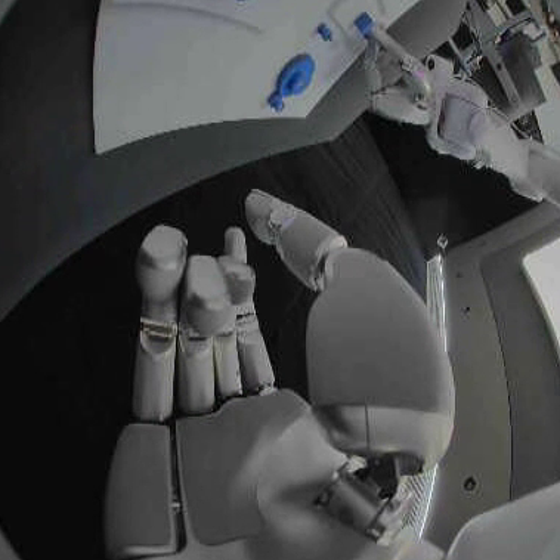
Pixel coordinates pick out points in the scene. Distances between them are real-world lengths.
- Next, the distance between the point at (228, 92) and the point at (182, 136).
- 69 millimeters
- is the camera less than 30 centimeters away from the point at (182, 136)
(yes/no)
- yes
